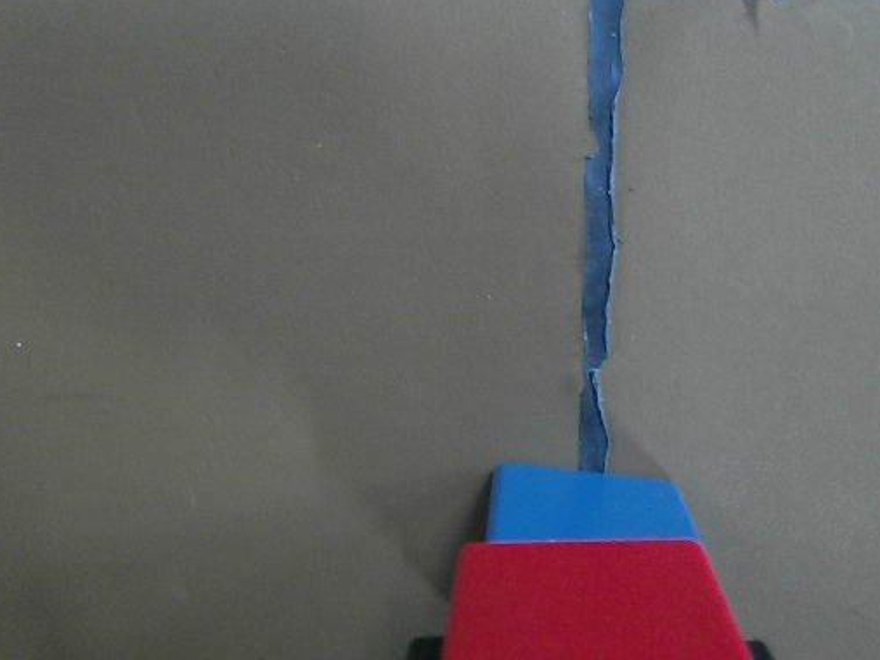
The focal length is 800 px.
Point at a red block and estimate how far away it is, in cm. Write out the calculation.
Position in the image: (553, 600)
Endpoints: (454, 600), (724, 600)
Apparent size = 724 - 454 = 270 px
Physical size ~ 5.1 cm
Distance from the camera = focal length * physical size / apparent size = 800 * 5.1 / 270 = 15.1 cm
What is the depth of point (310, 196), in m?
0.213
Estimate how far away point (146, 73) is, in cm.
20.9
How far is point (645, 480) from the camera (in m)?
0.220
